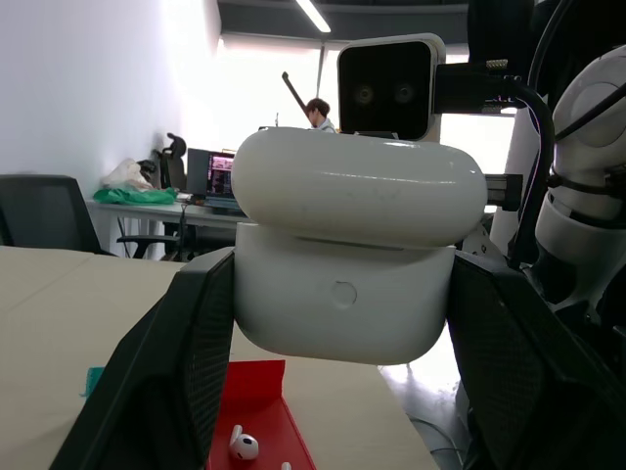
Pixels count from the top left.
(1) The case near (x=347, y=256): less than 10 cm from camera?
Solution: Yes.
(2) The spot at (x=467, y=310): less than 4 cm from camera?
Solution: No.
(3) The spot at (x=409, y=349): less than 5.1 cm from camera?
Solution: No.
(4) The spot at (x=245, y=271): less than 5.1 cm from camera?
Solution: No.
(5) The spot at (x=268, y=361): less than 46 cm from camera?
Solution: Yes.
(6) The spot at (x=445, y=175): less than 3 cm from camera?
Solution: No.
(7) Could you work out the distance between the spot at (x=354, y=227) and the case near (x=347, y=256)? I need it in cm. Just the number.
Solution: 1.0
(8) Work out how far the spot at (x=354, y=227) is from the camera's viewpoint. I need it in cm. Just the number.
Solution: 7.7
